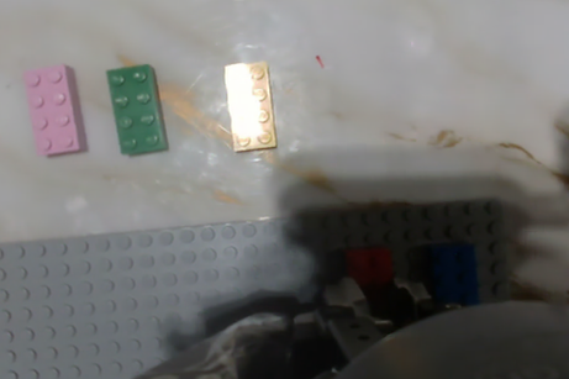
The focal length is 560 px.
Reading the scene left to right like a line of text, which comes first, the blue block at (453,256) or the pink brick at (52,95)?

the pink brick

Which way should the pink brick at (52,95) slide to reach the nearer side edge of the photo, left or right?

left

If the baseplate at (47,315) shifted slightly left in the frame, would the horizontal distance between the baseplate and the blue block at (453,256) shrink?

no

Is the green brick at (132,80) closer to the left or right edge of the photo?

left

